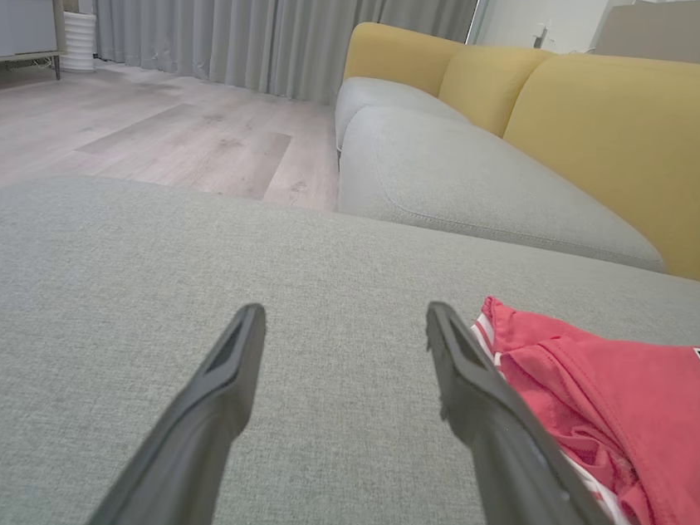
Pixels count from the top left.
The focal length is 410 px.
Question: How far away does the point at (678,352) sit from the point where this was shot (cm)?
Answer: 26.5

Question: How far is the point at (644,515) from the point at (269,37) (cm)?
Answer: 381.8

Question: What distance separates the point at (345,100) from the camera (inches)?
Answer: 81.7

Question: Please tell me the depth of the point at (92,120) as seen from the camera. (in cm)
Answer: 185.0

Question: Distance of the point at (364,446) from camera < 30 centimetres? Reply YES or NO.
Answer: YES

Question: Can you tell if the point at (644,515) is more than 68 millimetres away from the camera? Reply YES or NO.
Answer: YES

